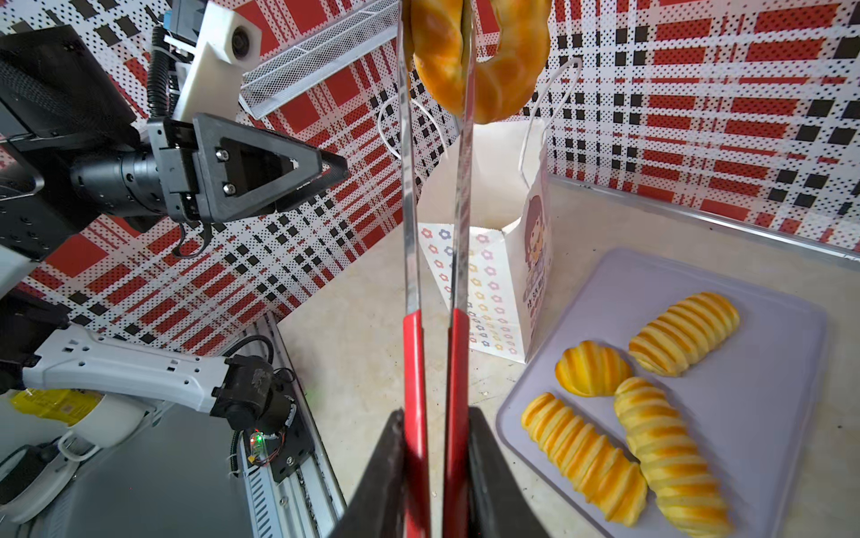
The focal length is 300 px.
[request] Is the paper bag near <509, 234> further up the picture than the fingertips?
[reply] yes
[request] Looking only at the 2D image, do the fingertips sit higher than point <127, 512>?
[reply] yes
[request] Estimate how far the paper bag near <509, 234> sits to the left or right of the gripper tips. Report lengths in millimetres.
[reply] right: 77 mm
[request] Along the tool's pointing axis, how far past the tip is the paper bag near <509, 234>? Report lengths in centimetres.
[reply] around 21.9 cm
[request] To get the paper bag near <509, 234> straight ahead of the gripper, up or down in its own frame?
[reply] down
